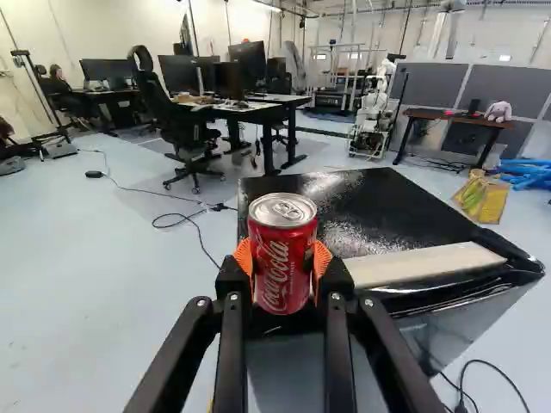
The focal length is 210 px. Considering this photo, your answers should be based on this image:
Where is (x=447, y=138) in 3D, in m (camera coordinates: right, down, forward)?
(2.264, -1.058, 2.828)

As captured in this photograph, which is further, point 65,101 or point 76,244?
point 65,101

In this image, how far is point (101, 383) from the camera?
806mm

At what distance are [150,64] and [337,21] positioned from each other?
6034 mm

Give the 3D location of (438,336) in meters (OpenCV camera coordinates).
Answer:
(0.269, 0.214, 0.353)

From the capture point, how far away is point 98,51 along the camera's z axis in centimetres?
375.9

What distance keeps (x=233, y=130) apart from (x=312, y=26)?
498.5 cm

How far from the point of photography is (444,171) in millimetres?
2640

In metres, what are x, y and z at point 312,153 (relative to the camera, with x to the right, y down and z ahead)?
(0.423, -0.911, 3.094)

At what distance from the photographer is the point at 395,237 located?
0.385 metres

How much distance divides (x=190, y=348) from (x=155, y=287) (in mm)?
1344

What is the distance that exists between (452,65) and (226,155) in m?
3.175

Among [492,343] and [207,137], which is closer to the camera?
[492,343]

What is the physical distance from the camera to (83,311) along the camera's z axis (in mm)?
1063

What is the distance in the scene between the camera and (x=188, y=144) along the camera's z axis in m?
1.923

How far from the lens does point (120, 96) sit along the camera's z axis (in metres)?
3.815

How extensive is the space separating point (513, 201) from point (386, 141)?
1.529 meters

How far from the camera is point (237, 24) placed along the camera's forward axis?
5.372 m

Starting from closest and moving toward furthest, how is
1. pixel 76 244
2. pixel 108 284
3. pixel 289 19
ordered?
1. pixel 108 284
2. pixel 76 244
3. pixel 289 19

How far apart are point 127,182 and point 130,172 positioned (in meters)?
0.326

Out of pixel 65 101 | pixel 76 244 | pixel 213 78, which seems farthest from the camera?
pixel 65 101

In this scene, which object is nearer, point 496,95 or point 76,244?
point 76,244

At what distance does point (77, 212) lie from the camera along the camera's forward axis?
181.5 centimetres
